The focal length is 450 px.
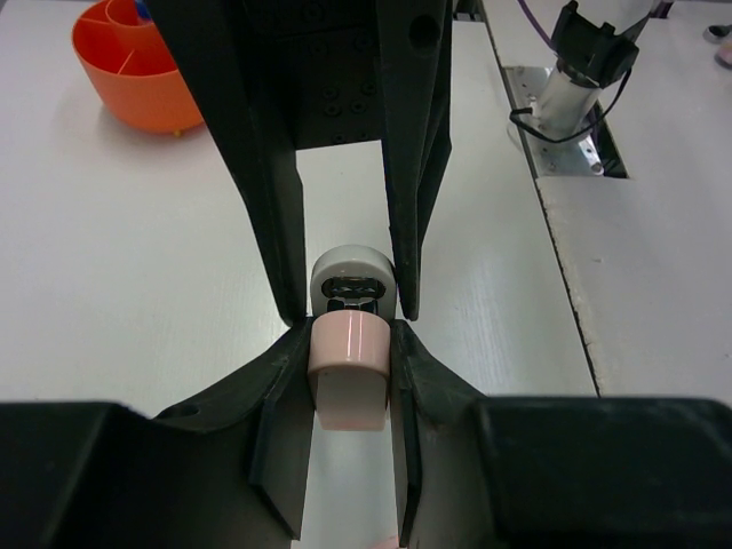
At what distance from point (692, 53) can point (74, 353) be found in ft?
3.085

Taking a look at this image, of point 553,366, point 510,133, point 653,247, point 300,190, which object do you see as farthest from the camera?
point 510,133

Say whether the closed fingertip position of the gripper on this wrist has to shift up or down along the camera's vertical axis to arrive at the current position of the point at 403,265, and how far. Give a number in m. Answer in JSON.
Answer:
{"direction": "up", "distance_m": 0.021}

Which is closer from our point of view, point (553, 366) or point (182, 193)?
point (553, 366)

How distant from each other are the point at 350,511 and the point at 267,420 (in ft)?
1.088

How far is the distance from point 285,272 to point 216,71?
58mm

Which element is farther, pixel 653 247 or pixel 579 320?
pixel 653 247

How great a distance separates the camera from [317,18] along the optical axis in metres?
0.133

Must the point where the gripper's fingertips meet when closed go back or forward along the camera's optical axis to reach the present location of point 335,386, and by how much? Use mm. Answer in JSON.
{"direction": "back", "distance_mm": 33}

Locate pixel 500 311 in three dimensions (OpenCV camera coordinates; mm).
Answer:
(135, 32, 460)

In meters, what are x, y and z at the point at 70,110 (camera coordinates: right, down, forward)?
(-0.360, -0.204, 0.531)

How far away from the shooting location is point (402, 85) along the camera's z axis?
0.115 m

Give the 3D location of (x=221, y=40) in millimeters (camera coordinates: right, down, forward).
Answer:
(-37, -61, 112)

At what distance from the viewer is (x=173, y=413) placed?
0.245ft

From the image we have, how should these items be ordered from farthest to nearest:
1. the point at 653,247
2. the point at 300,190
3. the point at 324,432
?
the point at 653,247
the point at 324,432
the point at 300,190

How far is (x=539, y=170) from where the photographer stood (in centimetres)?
55.4

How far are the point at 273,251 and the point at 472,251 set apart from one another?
1.263 ft

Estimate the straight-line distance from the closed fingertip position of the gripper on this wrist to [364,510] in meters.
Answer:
0.275

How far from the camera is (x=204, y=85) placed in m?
0.117

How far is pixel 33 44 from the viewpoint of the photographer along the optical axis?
22.74 inches

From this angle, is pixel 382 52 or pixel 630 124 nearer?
pixel 382 52

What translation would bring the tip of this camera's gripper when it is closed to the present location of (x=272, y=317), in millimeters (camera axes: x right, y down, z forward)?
(-87, 20, 285)

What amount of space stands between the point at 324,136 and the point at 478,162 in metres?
0.419

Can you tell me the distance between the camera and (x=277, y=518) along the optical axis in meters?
0.082

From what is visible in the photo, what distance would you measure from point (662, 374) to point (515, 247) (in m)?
0.193

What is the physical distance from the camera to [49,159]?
49.5 cm

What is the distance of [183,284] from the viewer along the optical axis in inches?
17.37
